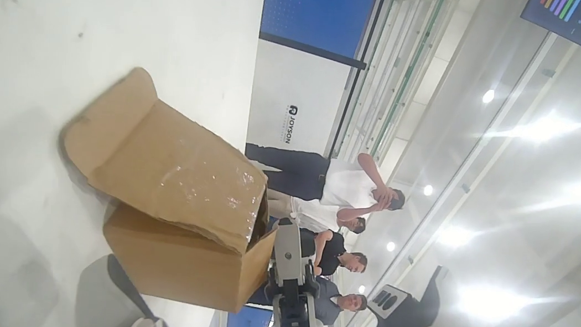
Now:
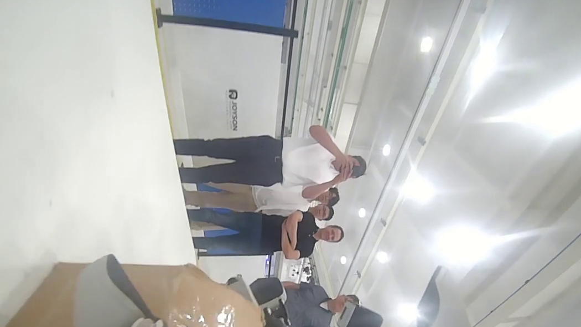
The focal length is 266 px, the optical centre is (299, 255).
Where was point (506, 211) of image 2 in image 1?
[541, 276]
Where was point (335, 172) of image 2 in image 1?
[373, 201]
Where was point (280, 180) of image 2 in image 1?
[319, 197]
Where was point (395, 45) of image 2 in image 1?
[457, 91]
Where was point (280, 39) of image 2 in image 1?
[347, 68]
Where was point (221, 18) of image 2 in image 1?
[298, 40]
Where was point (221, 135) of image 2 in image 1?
[274, 145]
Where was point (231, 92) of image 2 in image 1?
[292, 108]
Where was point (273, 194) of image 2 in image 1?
[309, 208]
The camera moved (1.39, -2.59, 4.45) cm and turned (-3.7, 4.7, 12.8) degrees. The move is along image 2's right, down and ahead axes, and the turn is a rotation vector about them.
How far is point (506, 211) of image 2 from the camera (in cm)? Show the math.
Same point in image 1: (541, 276)
Lens distortion: too large to triangulate
Depth by eye ~ 406.9 cm
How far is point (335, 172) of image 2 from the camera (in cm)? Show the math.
Same point in image 1: (373, 201)
Lens distortion: small
With the camera's turn undone = (373, 201) rotated by (3.7, -4.7, -12.8) degrees = (336, 171)
Shift in x = 336 - 335 = 1 px, too small to triangulate
Depth by eye ~ 206.6 cm
